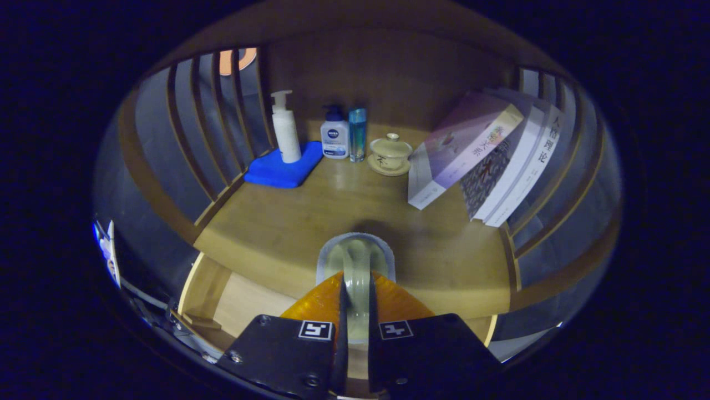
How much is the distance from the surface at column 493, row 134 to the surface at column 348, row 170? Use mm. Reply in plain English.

A straight line from the surface at column 493, row 134 to the surface at column 348, row 170 would be 274 mm long.

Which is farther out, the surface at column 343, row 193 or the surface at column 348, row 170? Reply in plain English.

Comparing the surface at column 343, row 193 with the surface at column 348, row 170, the object at greater depth is the surface at column 348, row 170.

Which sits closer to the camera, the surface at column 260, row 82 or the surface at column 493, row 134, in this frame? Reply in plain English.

Of the two, the surface at column 260, row 82 and the surface at column 493, row 134, the one nearest the camera is the surface at column 493, row 134.

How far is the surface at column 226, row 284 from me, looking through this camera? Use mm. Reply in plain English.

The surface at column 226, row 284 lies at roughly 233 mm from the camera.

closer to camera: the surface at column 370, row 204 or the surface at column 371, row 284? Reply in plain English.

In this photo, of the surface at column 370, row 204 and the surface at column 371, row 284, the one closer to the camera is the surface at column 371, row 284.

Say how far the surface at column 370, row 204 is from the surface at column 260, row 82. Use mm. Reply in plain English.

Going straight from the surface at column 370, row 204 to the surface at column 260, row 82 covers 411 mm.

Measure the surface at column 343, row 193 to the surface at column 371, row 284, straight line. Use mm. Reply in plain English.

As the crow flies, the surface at column 343, row 193 to the surface at column 371, row 284 is 210 mm.

